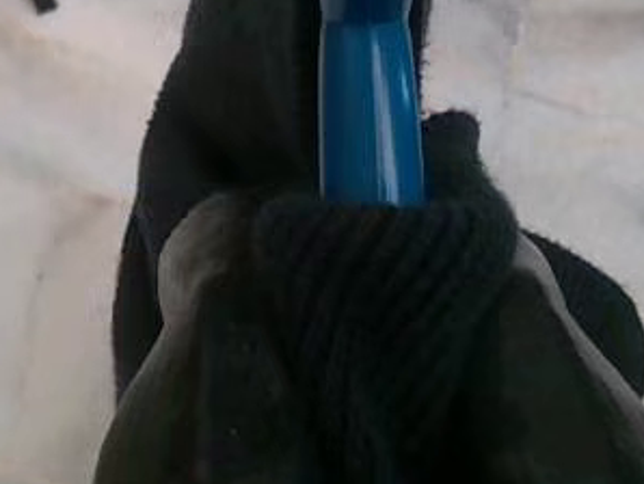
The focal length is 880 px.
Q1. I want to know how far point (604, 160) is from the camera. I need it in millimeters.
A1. I'd estimate 859 millimeters.

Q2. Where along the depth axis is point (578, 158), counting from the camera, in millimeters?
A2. About 857 millimeters.

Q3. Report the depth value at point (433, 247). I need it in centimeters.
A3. The depth is 6.5 centimeters.

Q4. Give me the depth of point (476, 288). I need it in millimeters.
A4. Depth: 65 millimeters.

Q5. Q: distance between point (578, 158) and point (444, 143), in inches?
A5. Roughly 32.1 inches.

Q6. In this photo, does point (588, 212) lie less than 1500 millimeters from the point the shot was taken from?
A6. yes

